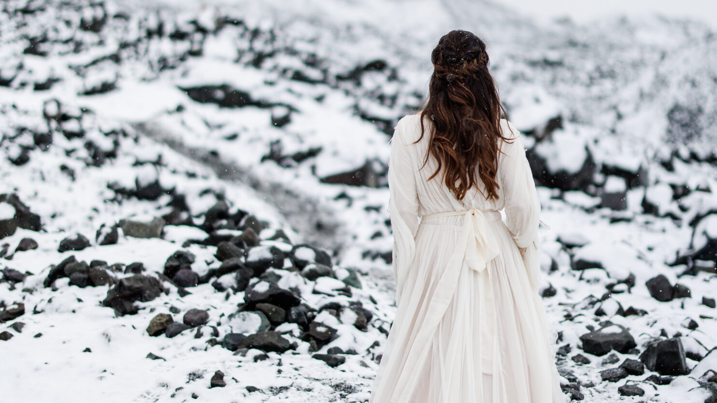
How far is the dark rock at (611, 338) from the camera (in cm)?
430.9
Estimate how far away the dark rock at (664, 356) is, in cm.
392.2
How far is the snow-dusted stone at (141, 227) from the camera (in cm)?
566.0
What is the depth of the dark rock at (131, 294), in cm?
460.5
